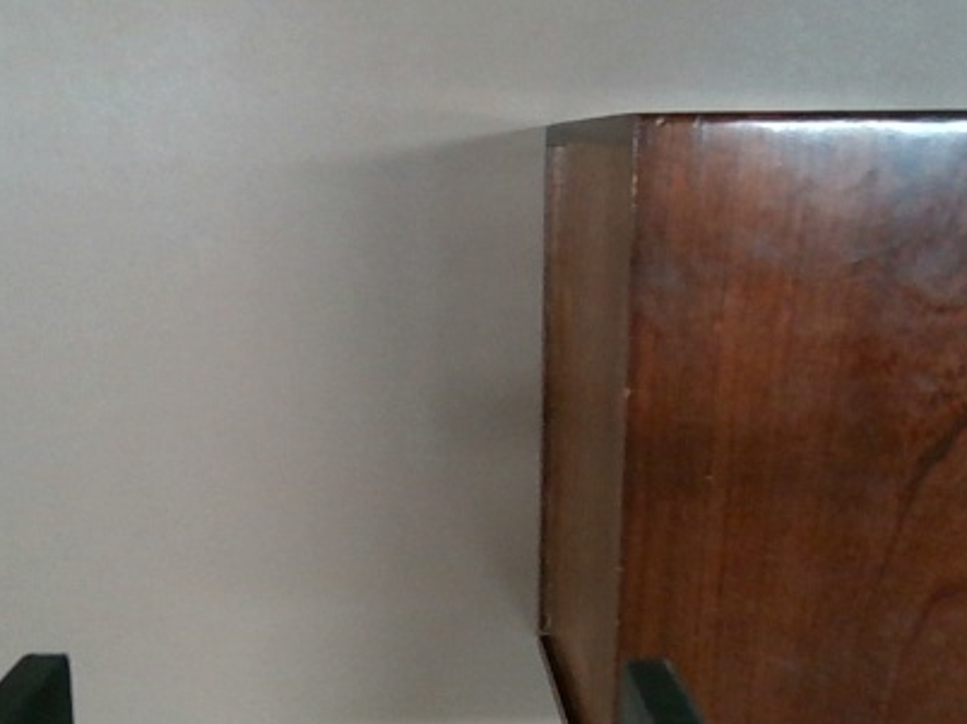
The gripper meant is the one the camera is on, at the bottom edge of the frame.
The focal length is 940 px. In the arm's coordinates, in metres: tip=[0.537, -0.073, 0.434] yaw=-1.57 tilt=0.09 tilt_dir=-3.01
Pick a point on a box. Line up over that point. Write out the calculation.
Box: pixel (855, 489)
Spot straight below the gripper: (380, 329)
Gap right in the image ≈ 0.208 m
Gap up in the image ≈ -0.042 m
Image right, in the arm's axes = (cos(yaw), sin(yaw)) = (cos(-1.57), sin(-1.57)) = (0.001, -1.000)
Image up, in the arm's axes = (-sin(yaw), cos(yaw)) = (1.000, 0.001)
Move = gap right × image right + gap up × image up = 0.208 × (0.001, -1.000) + (-0.042) × (1.000, 0.001) = (-0.042, -0.208) m
New position = tip + move = (0.537, -0.073) + (-0.042, -0.208) = (0.495, -0.281) m
Distance to move = √((-0.042)² + (-0.208)²) = 0.212 m
Lined up before the move (within 0.02 m)? 0.212 ≥ 0.02, so no
